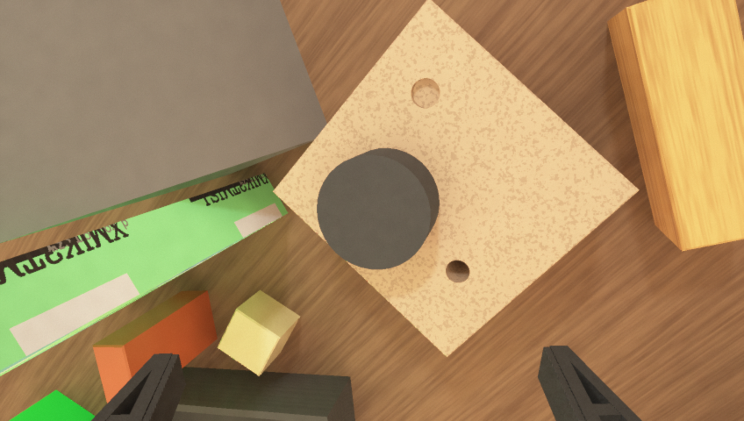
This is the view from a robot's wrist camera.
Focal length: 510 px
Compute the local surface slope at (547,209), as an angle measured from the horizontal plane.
0°.
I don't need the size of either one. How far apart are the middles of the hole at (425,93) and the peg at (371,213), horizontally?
4.0 cm.
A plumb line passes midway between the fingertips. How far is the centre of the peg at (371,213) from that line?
2.7 cm.
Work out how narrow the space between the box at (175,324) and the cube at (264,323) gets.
1.8 cm.
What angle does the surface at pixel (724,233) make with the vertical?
90°.
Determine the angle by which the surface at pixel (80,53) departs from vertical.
26°.
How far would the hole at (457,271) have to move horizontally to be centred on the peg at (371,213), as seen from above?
3.6 cm.
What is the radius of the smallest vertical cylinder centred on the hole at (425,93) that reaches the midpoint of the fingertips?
6.2 cm.
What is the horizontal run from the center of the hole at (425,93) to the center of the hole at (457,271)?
6.3 cm.
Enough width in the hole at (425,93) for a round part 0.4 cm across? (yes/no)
Yes.
